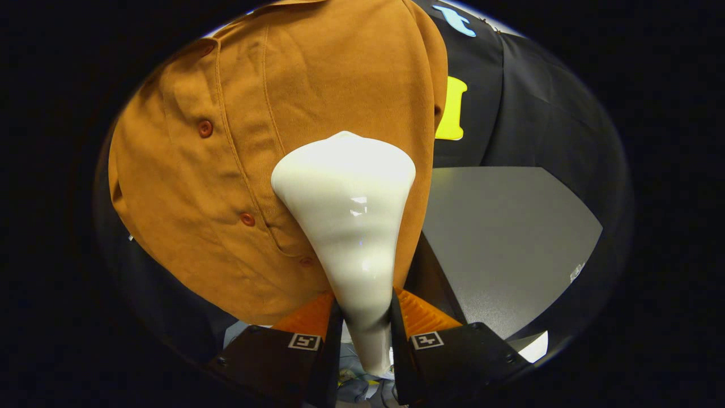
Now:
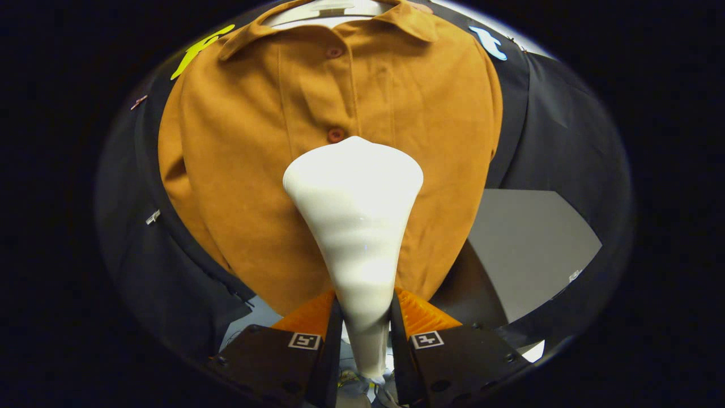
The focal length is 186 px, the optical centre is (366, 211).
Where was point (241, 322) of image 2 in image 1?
[233, 328]
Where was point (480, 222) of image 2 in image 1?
[443, 209]
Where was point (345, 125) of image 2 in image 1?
[208, 114]
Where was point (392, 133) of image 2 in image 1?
[268, 107]
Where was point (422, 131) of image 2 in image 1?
[304, 93]
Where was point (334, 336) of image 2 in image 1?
on the gripper
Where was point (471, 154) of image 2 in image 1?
[393, 112]
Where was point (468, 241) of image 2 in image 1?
[422, 235]
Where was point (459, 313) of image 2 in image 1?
hidden
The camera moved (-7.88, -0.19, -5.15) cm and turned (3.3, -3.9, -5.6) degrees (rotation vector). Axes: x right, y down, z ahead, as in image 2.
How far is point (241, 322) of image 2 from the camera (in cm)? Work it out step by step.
In image 1: (233, 328)
Lens distortion: too large to triangulate
Estimated depth ≈ 75.9 cm
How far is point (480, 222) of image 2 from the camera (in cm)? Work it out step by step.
In image 1: (443, 209)
Lens distortion: too large to triangulate
Estimated depth ≈ 27.4 cm
